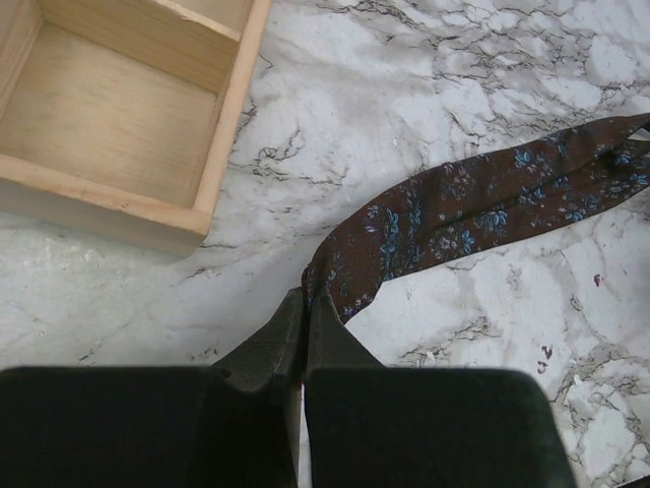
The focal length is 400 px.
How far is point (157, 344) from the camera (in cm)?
16.0
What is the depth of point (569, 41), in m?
0.324
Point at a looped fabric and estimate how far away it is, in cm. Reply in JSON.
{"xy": [465, 207], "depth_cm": 23.0}
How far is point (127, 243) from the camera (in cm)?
16.1
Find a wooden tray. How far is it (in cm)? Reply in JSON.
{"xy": [123, 92], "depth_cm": 16.6}
